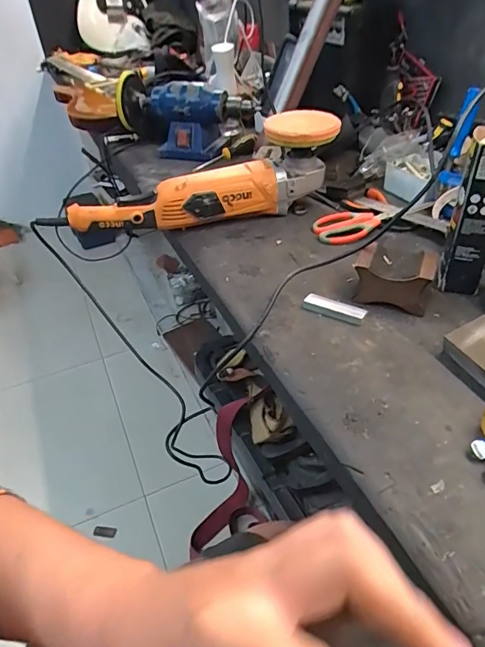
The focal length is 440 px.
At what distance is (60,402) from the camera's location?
1597 millimetres

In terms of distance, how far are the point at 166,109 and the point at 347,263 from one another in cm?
70.5

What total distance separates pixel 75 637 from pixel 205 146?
41.52 inches

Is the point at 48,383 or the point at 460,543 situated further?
the point at 48,383

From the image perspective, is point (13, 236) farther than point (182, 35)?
Yes

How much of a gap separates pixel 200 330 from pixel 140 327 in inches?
9.56

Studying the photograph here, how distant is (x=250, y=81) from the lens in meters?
1.537

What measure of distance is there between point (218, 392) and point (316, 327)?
49.6 cm

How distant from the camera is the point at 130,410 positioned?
159.4 centimetres

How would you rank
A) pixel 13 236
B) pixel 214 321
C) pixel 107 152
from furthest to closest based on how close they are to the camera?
pixel 13 236
pixel 214 321
pixel 107 152

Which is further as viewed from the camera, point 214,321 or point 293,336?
point 214,321

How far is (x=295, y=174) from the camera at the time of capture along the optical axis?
30.54 inches

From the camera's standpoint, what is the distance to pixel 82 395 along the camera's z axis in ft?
5.321

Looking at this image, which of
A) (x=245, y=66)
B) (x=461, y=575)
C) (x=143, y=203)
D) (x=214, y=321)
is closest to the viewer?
(x=461, y=575)

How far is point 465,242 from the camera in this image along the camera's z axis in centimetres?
54.8

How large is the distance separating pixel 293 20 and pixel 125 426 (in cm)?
132.2

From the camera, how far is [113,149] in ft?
3.853

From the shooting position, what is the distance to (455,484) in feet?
1.252

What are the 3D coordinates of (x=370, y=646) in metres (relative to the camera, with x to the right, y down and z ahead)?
(0.056, 0.140, 0.186)

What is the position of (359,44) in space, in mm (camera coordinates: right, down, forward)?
(239, -565, 914)

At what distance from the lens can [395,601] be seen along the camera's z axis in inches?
6.71

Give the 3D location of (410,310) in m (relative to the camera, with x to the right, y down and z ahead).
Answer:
(0.211, -0.016, 0.553)

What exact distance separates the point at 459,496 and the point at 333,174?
69.1 cm
